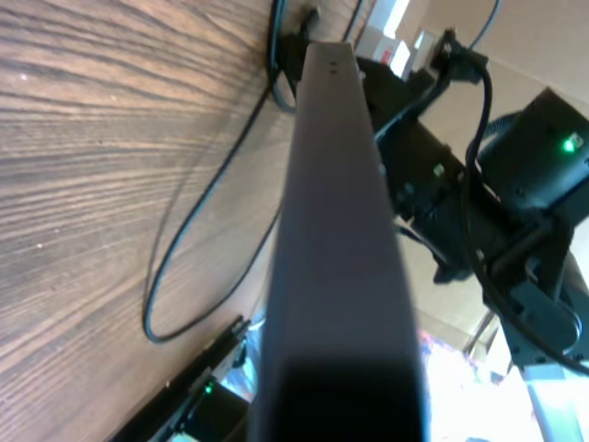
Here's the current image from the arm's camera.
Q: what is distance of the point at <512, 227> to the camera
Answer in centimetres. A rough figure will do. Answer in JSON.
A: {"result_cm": 25}
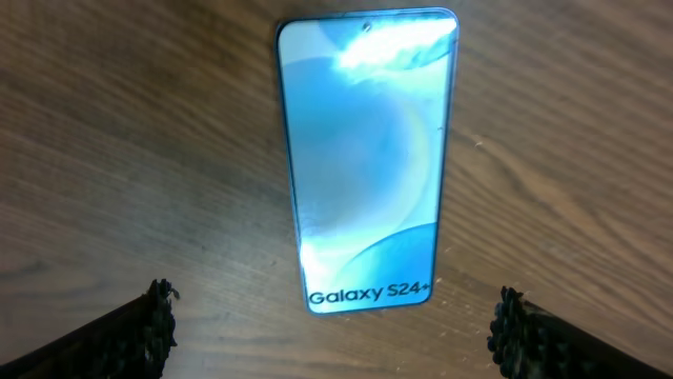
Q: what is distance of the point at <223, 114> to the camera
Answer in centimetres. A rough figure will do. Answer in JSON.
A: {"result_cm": 15}
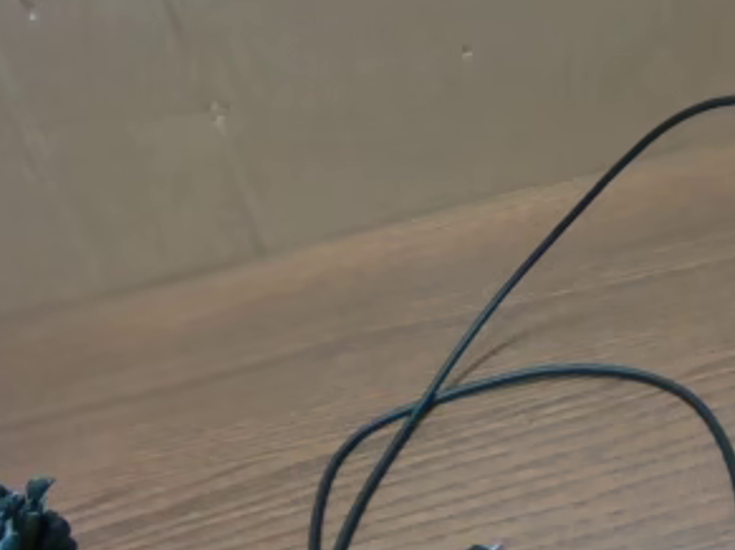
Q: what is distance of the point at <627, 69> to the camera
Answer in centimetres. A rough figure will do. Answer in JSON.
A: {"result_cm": 58}
